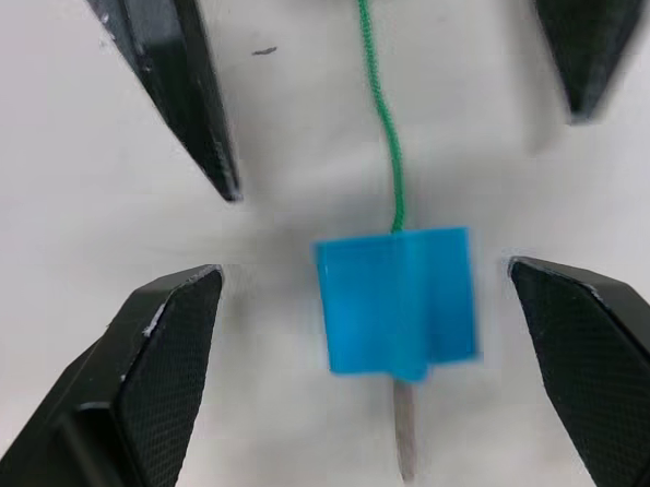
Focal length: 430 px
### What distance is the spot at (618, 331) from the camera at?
0.066 meters.

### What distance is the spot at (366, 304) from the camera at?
0.092 meters.

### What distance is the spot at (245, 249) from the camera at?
0.108 meters.

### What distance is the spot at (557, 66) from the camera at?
0.086 meters.

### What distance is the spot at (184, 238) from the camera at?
0.108 meters.

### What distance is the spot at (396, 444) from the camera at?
0.107 meters.

